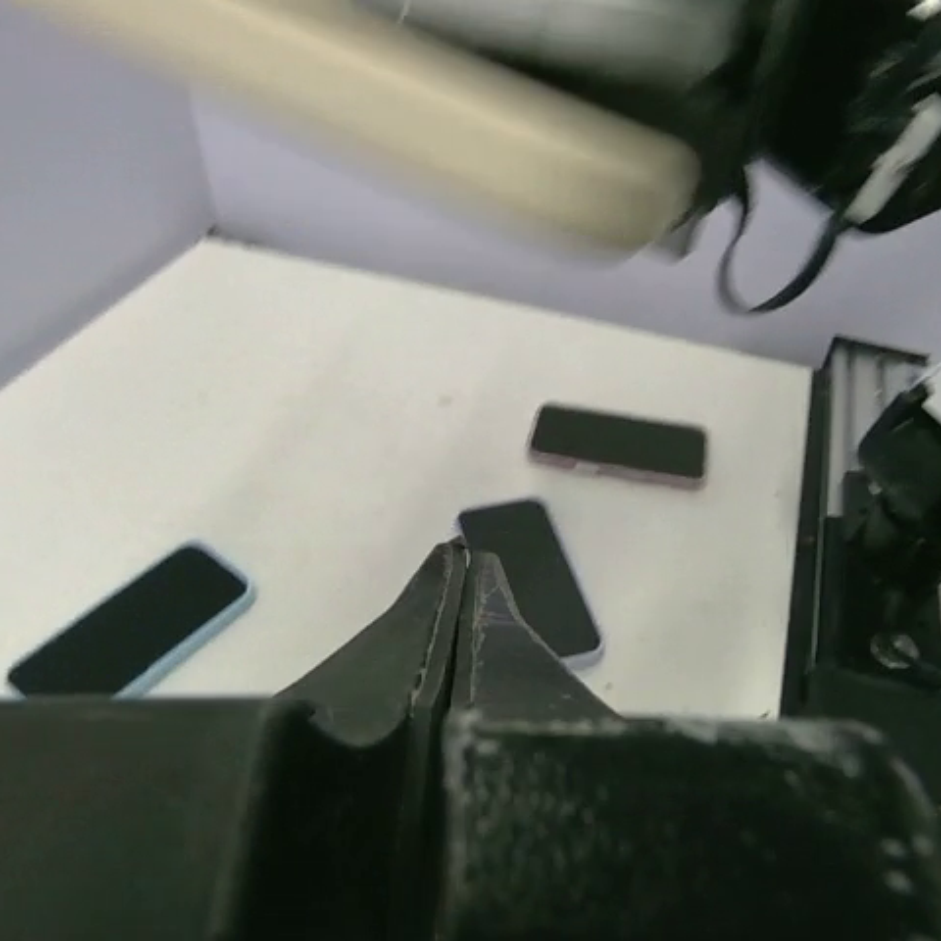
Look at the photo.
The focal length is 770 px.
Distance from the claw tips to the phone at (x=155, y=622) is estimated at 42.8 cm.
